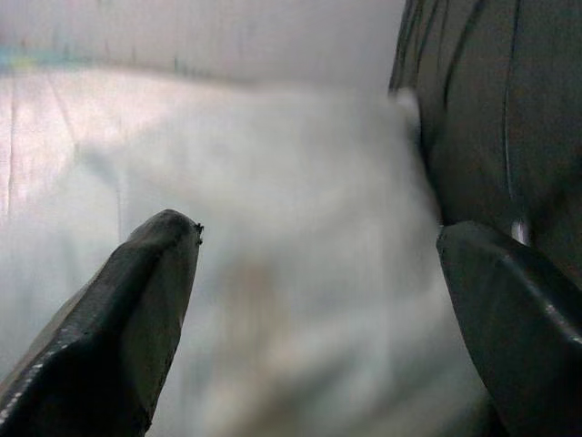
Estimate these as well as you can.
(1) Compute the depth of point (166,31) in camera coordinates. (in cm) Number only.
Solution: 90.5
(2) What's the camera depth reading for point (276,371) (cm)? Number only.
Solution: 13.2
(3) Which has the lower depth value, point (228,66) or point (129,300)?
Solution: point (129,300)
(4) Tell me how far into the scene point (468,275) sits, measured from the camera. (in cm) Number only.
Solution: 8.7
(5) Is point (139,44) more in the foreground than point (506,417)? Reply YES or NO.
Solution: NO
